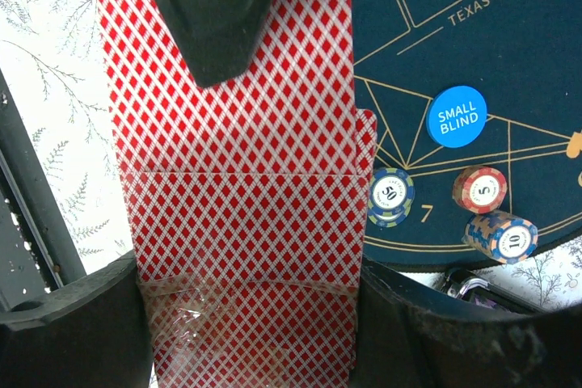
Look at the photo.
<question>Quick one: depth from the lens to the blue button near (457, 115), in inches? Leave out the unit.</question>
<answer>11.3</answer>
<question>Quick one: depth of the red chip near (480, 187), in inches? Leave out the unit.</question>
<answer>11.7</answer>
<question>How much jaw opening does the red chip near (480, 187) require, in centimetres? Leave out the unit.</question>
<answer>4.3</answer>
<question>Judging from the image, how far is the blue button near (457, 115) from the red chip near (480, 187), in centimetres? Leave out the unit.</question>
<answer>6.6</answer>
